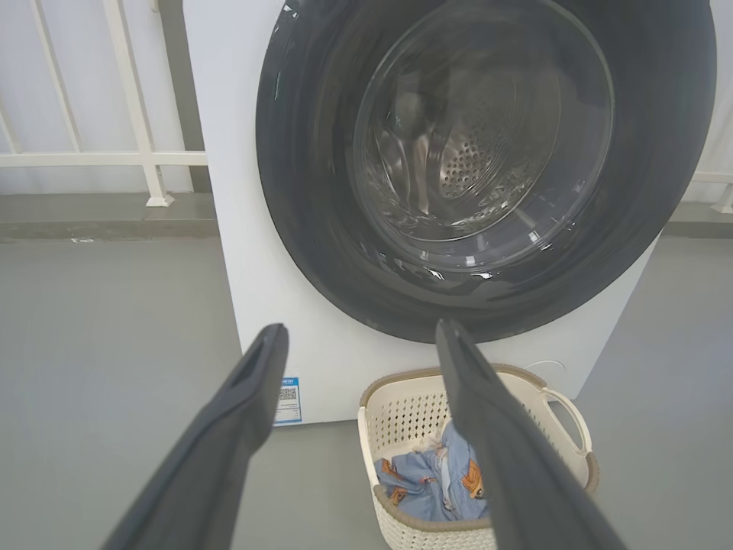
Tell me which of the surface at 414,37 and the surface at 14,487 is more distant from the lens.
The surface at 14,487

If I'm looking through this camera, how far away is the surface at 482,392?
8.0 cm

What's the depth of the surface at 357,318 in this frame?
47.8 cm

Is the surface at 697,222 more in the foreground than the surface at 33,57? Answer yes or no.
No

